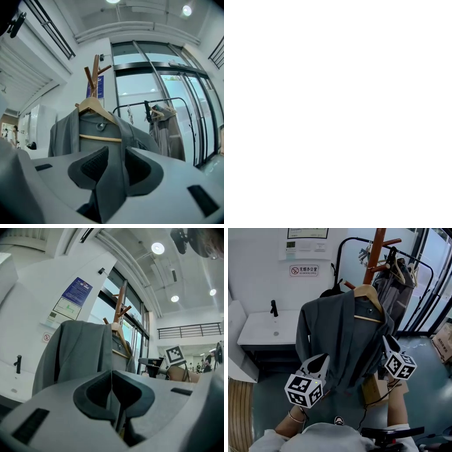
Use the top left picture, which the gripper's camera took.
How far is the point at 171,152 from where the picture was taken? Answer in metres. Leave out the unit. -> 0.425
Tell me: the point at 94,94 or the point at 94,68, which is nearer the camera? -> point at 94,94
dist the point at 111,146 to the point at 171,152? Answer in metres. Leave out the unit. -> 0.671
closest to cam between the point at 111,146 and the point at 142,88? -> point at 111,146
Determine whether the point at 109,88 is located at a distance greater than 2 m from the camera. Yes or no? -> no
The point at 175,101 — depth? Answer in metres. Leave out the unit. -> 1.000
